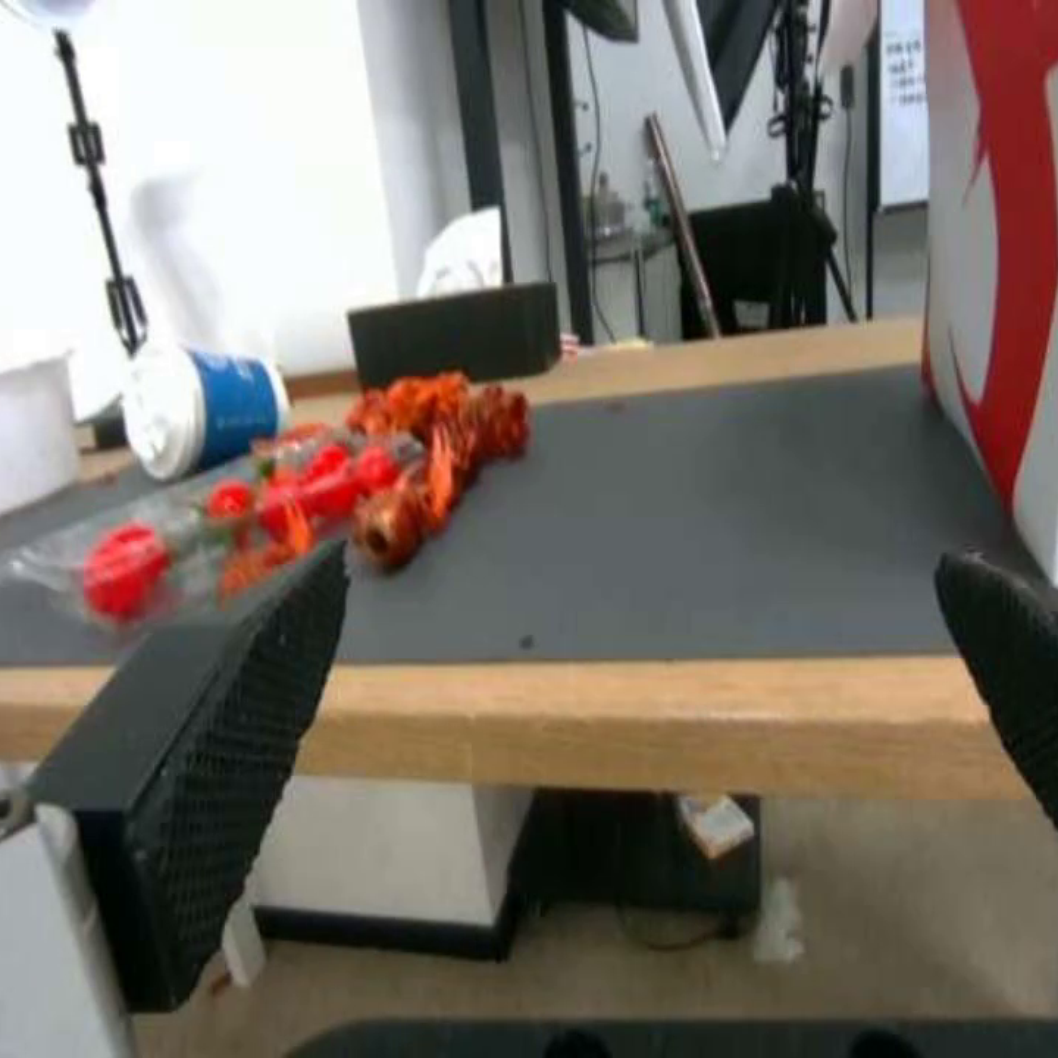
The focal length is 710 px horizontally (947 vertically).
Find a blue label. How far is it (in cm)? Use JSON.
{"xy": [241, 409], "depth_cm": 65.6}
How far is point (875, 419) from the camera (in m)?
0.47
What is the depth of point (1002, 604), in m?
0.10
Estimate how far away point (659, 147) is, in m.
2.63
